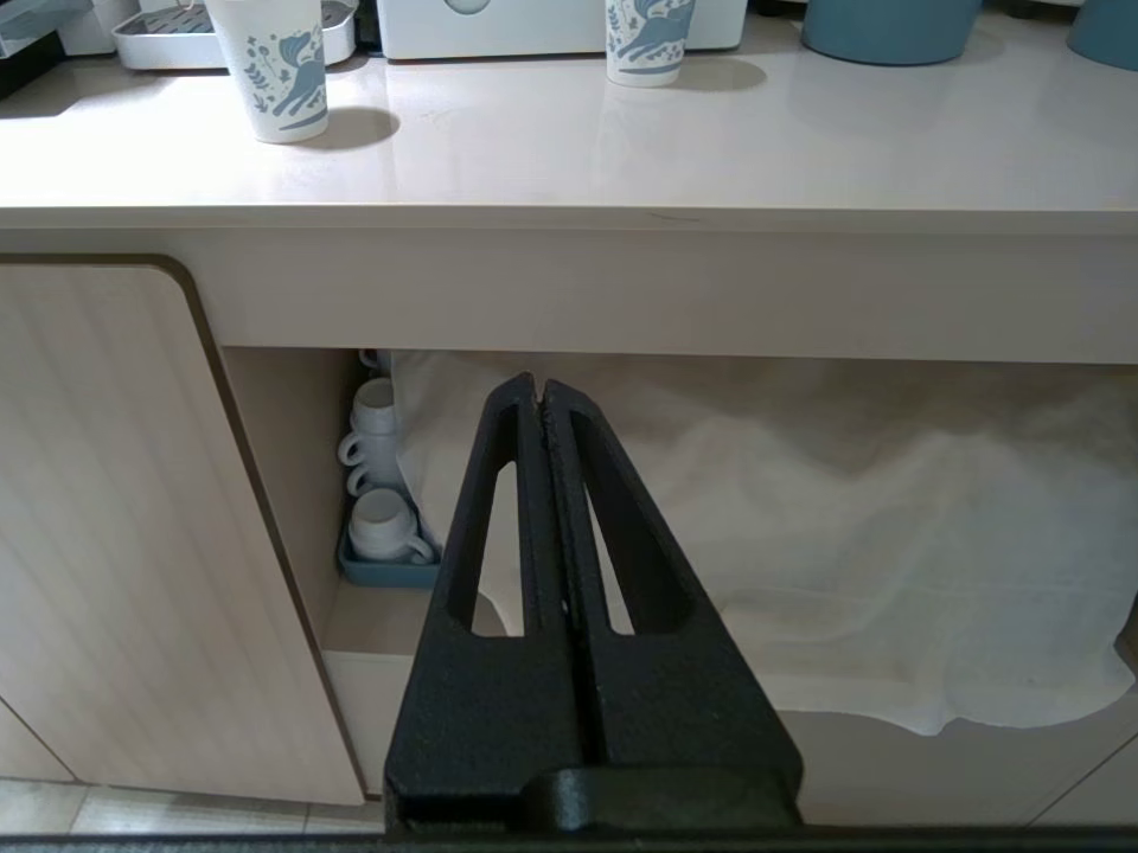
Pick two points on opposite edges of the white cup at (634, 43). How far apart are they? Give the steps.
Real size ≈ 5.4 cm
Edges: (606, 43), (684, 43)
Apparent size = 684 − 606 = 78 px
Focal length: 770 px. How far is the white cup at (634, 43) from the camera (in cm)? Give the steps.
Distance from the camera = focal length × real size ÷ apparent size = 770 × 5.4 ÷ 78 = 53.3 cm
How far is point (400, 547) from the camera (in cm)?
81.8
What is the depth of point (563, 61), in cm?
60.2
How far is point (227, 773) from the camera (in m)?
0.988
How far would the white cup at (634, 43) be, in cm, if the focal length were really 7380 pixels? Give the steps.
Distance from the camera = focal length × real size ÷ apparent size = 7380 × 5.4 ÷ 78 = 510.9 cm
